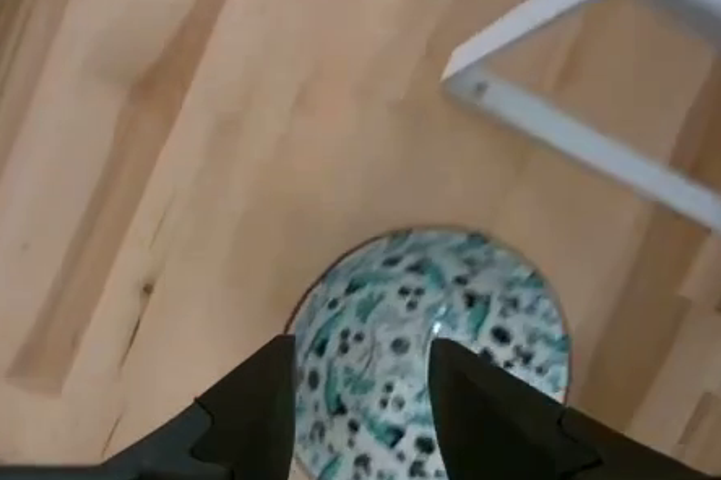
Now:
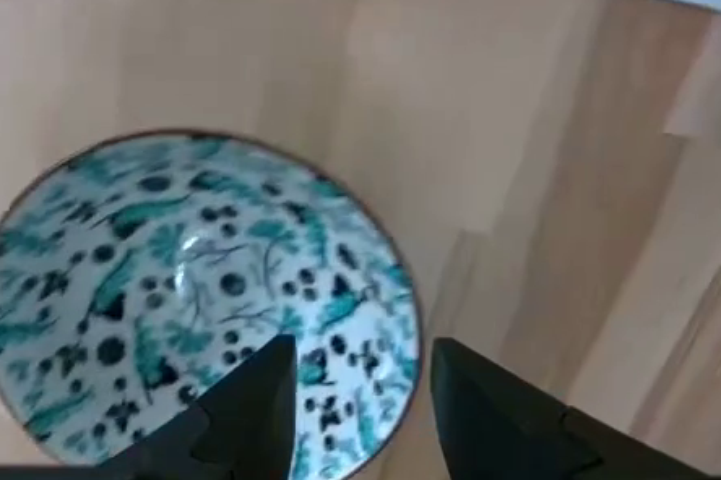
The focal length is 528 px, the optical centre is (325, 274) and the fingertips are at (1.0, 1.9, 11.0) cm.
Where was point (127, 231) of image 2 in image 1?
[351, 290]
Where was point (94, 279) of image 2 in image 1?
[320, 322]
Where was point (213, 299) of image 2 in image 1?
[382, 354]
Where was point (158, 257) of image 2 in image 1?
[358, 314]
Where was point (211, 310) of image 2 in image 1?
[379, 363]
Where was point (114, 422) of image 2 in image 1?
[319, 432]
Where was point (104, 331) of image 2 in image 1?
[312, 363]
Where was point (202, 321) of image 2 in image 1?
[370, 370]
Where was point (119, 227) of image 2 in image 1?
[349, 287]
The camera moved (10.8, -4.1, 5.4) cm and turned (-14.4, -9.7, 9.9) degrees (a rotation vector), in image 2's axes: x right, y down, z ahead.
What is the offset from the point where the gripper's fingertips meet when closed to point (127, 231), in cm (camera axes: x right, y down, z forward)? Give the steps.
Match in image 1: (351, 290)
Lens distortion: small
Corrected for the turn = (351, 290) rotated by (14.4, 9.7, -9.9) degrees = (435, 141)
Shift in x = 435 - 127 = 308 px
Pixels from centre = 435 - 325 = 110 px
Depth = (focal length * move right - pixels from centre * move ahead) / shift = (528 * 10.8 - 110 * 5.4) / 308 = (5702.4 - 594) / 308 = 5108.4 / 308 = 16.6 cm
Right of the camera = (x - centre x) * depth / focal length = (127 - 325) * 16.6 / 528 = -6.2 cm
Down from the camera = (y - centre y) * depth / focal length = (231 - 274) * 16.6 / 528 = -1.4 cm
From the fingertips = (right, down, depth) - fingertips = (-6.2, -1.4, 16.6) - (1.0, 1.9, 11.0) = (-7.2, -3.3, 5.6) cm
Between the fingers? no
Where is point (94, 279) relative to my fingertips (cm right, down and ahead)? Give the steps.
Match in image 1: (320, 322)
Lens distortion: small
Corrected for the turn = (320, 322) rotated by (14.4, 9.7, -9.9) degrees = (407, 181)
Shift in x = 407 - 94 = 313 px
Pixels from centre = 407 - 325 = 82 px
Depth = (focal length * move right - pixels from centre * move ahead) / shift = (528 * 10.8 - 82 * 5.4) / 313 = (5702.4 - 442.8) / 313 = 5259.6 / 313 = 16.8 cm
Right of the camera = (x - centre x) * depth / focal length = (94 - 325) * 16.8 / 528 = -7.4 cm
Down from the camera = (y - centre y) * depth / focal length = (279 - 274) * 16.8 / 528 = 0.2 cm
From the fingertips = (right, down, depth) - fingertips = (-7.4, 0.2, 16.8) - (1.0, 1.9, 11.0) = (-8.4, -1.7, 5.8) cm
Between the fingers? no
